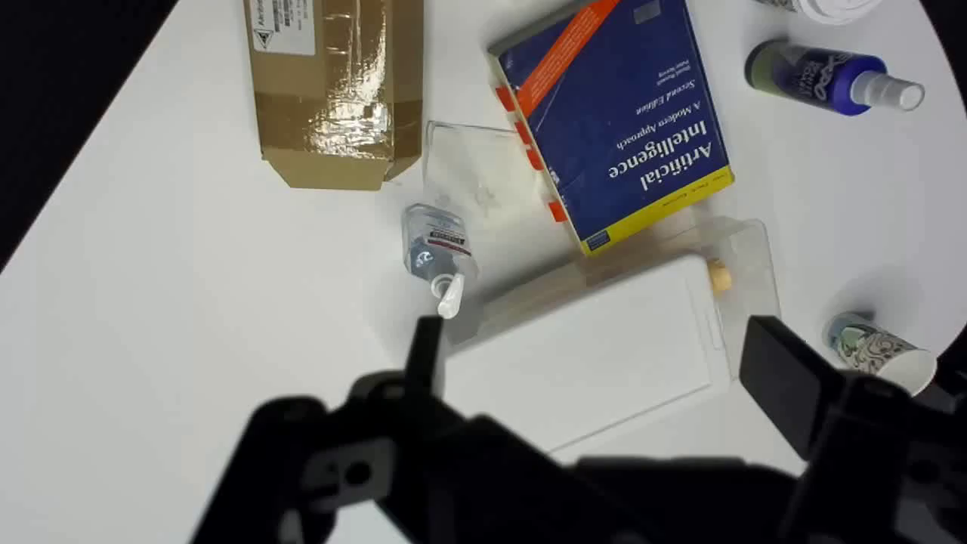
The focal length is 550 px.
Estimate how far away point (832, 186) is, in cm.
67.0
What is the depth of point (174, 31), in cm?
49.1
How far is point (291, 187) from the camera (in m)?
0.528
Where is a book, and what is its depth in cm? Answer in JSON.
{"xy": [599, 70], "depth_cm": 52.5}
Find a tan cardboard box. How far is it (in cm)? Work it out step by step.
Pixel: (334, 47)
Edge pixels: (254, 95), (421, 95)
Size in the image = 421 - 254 = 167 px
Physical size: about 14.5 cm
Depth = focal length * physical size / size in the image = 550 * 14.5 / 167 = 47.8 cm
